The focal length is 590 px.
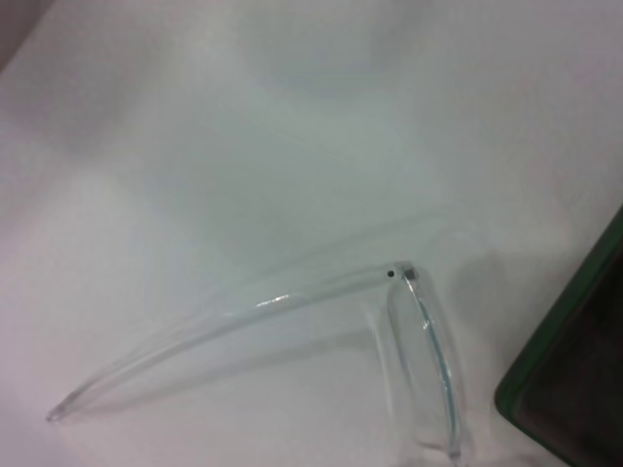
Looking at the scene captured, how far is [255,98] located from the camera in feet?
0.764

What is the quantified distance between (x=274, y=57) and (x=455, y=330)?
0.129 m

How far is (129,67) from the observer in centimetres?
23.0

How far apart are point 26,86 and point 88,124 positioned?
27 millimetres

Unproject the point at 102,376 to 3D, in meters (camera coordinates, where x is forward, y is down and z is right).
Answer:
(0.222, 0.053, -0.080)

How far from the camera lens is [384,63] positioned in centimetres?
23.8

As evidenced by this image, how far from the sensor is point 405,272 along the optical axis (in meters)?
0.233

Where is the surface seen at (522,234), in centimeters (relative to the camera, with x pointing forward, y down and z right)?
(23.9, 0.0, 8.2)

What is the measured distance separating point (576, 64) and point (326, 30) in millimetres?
104

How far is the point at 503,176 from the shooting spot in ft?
0.786

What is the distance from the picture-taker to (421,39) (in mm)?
239

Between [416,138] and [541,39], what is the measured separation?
0.067m

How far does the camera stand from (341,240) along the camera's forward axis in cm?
23.2

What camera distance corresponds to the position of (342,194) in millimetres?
234

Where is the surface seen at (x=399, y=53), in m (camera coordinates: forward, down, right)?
(0.238, -0.073, 0.033)

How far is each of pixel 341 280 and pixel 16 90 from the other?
14.4 centimetres

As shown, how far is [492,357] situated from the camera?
0.233m

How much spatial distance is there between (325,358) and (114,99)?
12.9 centimetres
